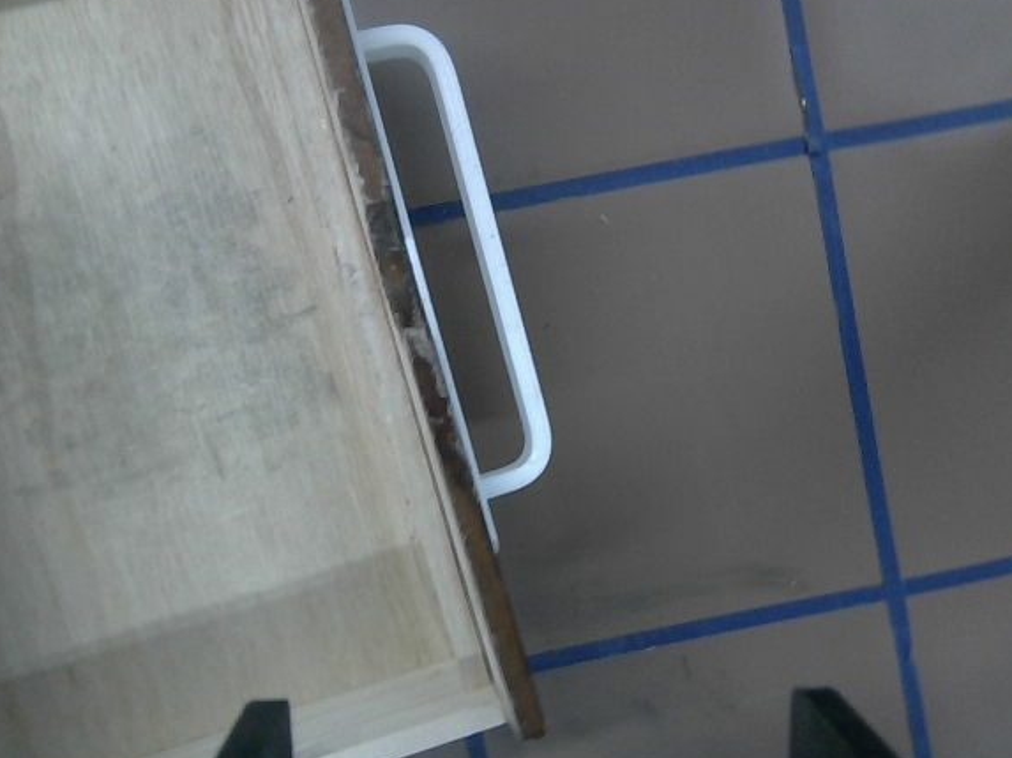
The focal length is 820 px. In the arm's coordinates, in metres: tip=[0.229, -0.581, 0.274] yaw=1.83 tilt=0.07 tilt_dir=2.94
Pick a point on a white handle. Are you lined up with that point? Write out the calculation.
White handle: pixel (387, 41)
Spot straight below the gripper: (503, 582)
Error right in the picture: about -0.035 m
Error up in the picture: about 0.182 m
Picture right, in the arm's axes = (cos(yaw), sin(yaw)) = (cos(1.83), sin(1.83)) = (-0.256, 0.967)
Picture up, in the arm's axes = (-sin(yaw), cos(yaw)) = (-0.967, -0.256)
Move = error right * picture right + error up * picture up = -0.035 * (-0.256, 0.967) + 0.182 * (-0.967, -0.256) = (-0.167, -0.080) m
New position = tip + move = (0.229, -0.581) + (-0.167, -0.080) = (0.062, -0.661) m
Length of the move = sqrt((-0.167)^2 + (-0.080)^2) = 0.185 m
Lined up (within 0.02 m)? 0.185 >= 0.02, so no
